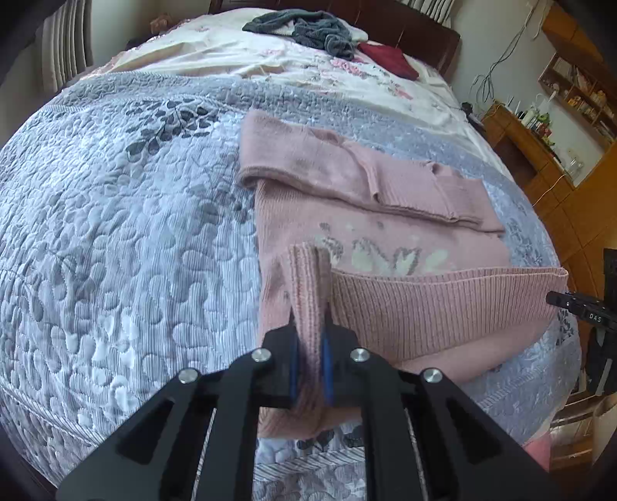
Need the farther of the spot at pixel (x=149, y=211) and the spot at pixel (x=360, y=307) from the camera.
The spot at pixel (x=149, y=211) is deeper.
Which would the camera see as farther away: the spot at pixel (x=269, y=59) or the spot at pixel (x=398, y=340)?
The spot at pixel (x=269, y=59) sits farther back.
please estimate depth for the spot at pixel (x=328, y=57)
Maybe 28.6 inches.
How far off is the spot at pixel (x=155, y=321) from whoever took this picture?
It's roughly 6.1 inches from the lens.
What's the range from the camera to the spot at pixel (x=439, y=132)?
The spot at pixel (x=439, y=132) sits about 23.3 inches away.
